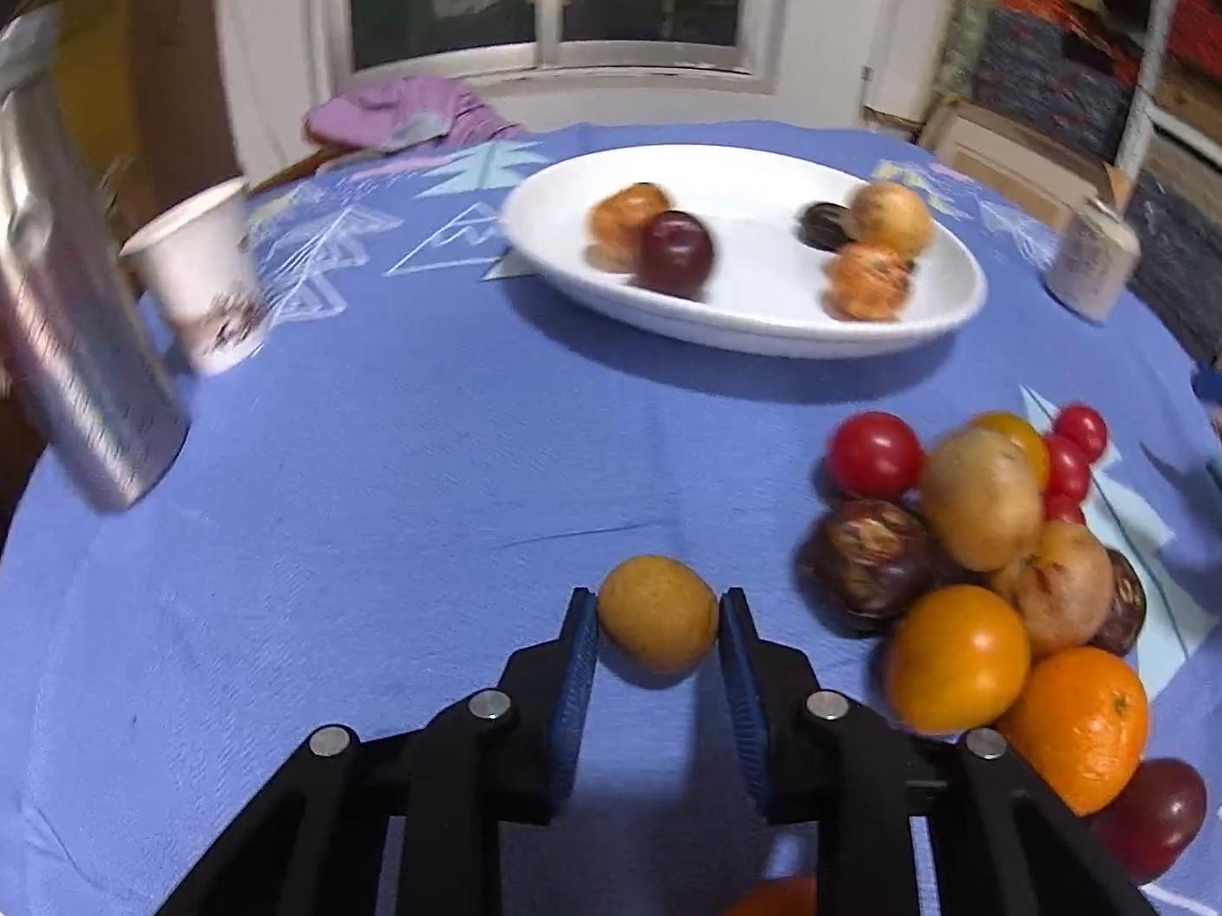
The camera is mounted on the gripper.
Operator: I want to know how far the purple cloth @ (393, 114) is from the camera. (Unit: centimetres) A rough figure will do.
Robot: 74 centimetres
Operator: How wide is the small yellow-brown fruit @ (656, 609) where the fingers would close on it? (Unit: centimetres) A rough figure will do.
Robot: 3 centimetres
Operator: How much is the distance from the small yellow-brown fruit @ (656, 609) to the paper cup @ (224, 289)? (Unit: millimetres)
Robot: 246 millimetres
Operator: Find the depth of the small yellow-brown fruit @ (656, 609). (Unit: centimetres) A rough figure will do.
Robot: 11 centimetres
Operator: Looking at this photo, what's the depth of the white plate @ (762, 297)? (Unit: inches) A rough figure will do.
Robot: 9 inches
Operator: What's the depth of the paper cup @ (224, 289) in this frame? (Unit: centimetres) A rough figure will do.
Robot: 18 centimetres
